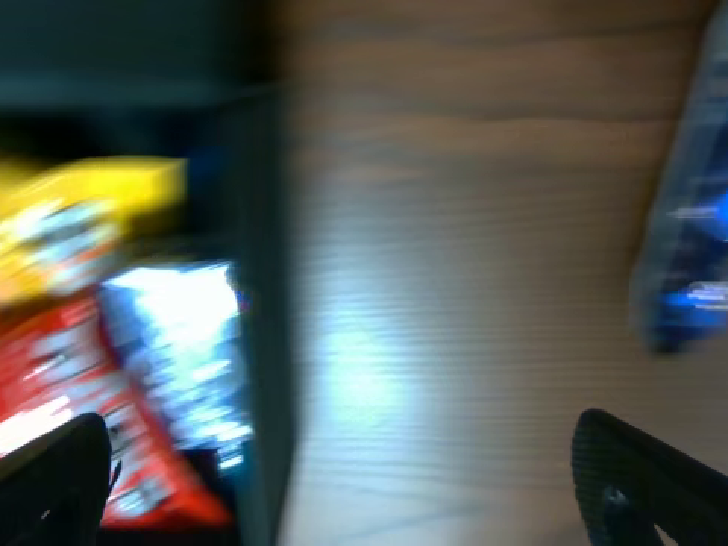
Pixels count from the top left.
> Depth reading at the surface at (149, 398)?
A: 6.3 inches
B: 4.5 inches
A
> Estimate depth: the surface at (222, 382).
A: 1.9 inches
B: 1.1 inches
C: 3.4 inches
D: 6.2 inches
D
> In this picture, how far from the camera is the surface at (135, 308)?
A: 23.2 inches
B: 11.7 inches
C: 5.9 inches
C
> Is the camera more than 8 inches away from the surface at (178, 90)?
A: Yes
B: No
B
> How far off is the surface at (583, 404) from whoever took this picture?
A: 9.4 inches
B: 18.3 inches
A
> Would you say the surface at (216, 94) sits under 9.7 inches away from the camera?
A: Yes
B: No
A
> Estimate the distance that separates the surface at (135, 308) and the surface at (216, 94).
A: 2.0 inches
B: 3.0 inches
C: 4.5 inches
D: 6.9 inches
B
